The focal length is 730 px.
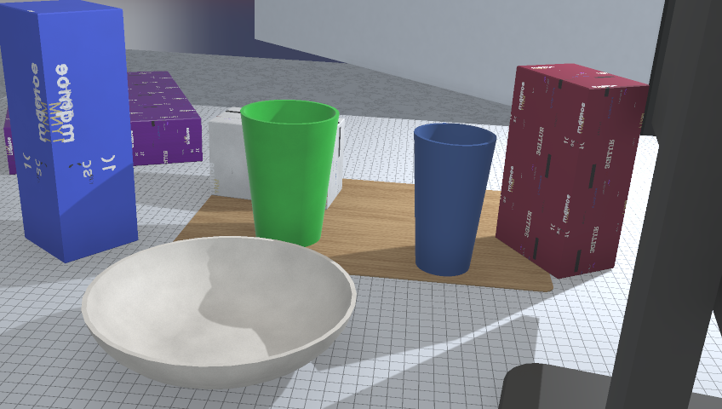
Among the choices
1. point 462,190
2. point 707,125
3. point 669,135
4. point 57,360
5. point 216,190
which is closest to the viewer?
point 707,125

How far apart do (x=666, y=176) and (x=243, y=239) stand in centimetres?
33.4

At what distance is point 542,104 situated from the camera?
598 mm

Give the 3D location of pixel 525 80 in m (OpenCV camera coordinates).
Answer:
(0.138, -0.104, 0.614)

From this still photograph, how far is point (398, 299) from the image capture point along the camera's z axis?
0.564m

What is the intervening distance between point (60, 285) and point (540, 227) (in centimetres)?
38.7

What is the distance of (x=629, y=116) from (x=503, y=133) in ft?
1.483

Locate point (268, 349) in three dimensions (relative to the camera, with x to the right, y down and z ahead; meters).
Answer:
(-0.061, 0.096, 0.483)

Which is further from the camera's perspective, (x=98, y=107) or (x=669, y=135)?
(x=98, y=107)

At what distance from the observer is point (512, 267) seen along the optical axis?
0.623 metres

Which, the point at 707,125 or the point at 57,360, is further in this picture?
the point at 57,360

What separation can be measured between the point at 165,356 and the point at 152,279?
0.073 m

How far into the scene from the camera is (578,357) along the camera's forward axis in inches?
19.69

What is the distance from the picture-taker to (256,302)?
534mm

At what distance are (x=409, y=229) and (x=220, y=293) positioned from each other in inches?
8.46

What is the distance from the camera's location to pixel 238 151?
722 mm

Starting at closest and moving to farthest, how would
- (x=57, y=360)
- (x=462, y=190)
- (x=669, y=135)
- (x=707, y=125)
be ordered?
(x=707, y=125) → (x=669, y=135) → (x=57, y=360) → (x=462, y=190)

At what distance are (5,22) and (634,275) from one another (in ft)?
1.583

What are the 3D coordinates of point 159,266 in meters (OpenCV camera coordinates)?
(-0.145, 0.045, 0.529)

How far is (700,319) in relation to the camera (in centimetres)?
29.6

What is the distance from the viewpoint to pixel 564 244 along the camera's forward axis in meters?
0.595

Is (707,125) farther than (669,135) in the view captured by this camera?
No

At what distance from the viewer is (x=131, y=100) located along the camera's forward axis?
89.0cm
